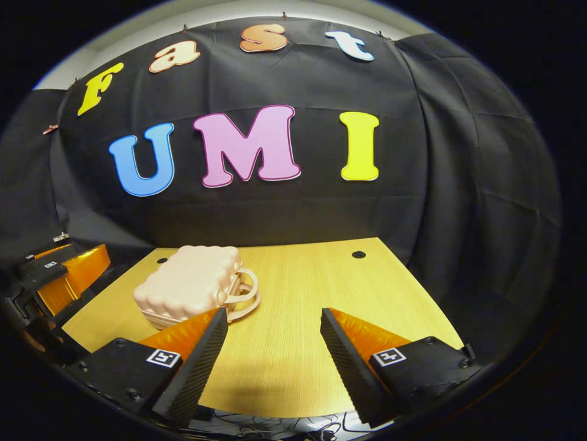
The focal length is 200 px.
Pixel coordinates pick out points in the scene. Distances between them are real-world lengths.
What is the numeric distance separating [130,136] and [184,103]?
261 millimetres

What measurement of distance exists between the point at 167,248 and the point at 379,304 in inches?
36.63

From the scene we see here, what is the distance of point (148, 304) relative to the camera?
32.1cm

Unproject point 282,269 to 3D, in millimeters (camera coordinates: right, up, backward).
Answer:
(-35, -196, -668)

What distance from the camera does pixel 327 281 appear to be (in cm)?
59.4

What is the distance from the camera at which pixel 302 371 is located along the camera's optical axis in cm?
27.8

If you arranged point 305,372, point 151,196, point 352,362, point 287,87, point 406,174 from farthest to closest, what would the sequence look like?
point 406,174 > point 151,196 > point 287,87 > point 305,372 > point 352,362

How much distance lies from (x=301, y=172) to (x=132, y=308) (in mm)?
794

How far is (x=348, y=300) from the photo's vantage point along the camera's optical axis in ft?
1.626

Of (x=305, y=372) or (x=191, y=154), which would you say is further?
(x=191, y=154)

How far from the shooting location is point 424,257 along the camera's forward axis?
2.651 feet

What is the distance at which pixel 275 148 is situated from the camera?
0.626 m

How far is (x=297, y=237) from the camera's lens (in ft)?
2.720

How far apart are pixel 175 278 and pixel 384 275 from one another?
0.630 meters

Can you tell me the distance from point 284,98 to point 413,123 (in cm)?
57.9

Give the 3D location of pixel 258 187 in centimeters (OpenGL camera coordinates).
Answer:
(-12.5, 13.7, -68.8)

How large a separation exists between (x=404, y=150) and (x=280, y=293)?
0.796 meters

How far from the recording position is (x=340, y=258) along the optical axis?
719mm

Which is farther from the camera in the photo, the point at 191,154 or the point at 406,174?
the point at 406,174

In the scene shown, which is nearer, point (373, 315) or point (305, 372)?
point (305, 372)

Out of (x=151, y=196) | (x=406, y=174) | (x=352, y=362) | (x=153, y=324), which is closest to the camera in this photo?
(x=352, y=362)

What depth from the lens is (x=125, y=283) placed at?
52.2 cm

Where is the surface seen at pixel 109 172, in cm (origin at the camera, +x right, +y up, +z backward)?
(-76.7, 24.7, -52.4)
